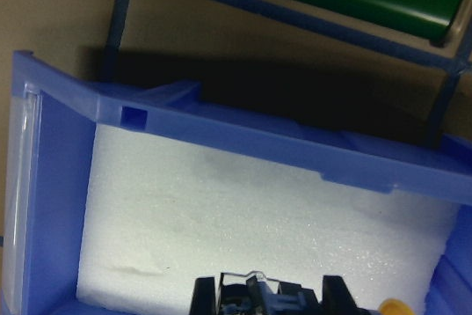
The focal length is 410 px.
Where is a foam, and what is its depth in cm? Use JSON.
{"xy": [179, 211], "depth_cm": 29.6}
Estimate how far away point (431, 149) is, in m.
0.30
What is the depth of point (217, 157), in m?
0.28
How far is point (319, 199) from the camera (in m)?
0.29
